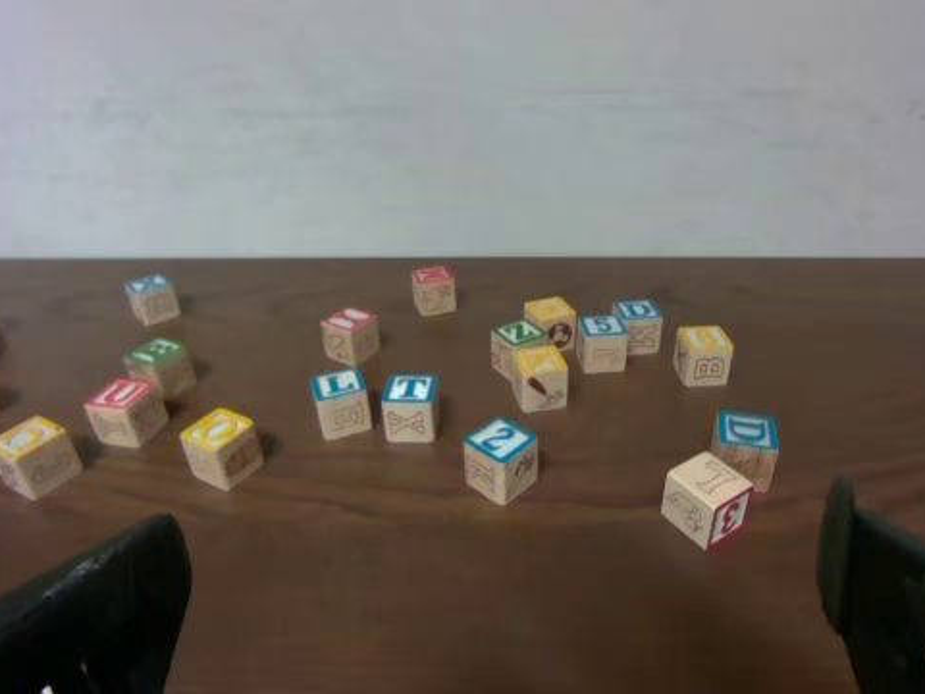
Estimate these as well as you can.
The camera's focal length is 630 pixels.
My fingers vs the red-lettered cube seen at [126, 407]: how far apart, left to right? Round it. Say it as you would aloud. twenty-two centimetres left
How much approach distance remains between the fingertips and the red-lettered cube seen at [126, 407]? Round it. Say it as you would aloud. twenty-five centimetres
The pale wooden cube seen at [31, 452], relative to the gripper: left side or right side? left
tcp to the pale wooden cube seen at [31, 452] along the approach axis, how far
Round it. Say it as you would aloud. twenty-one centimetres
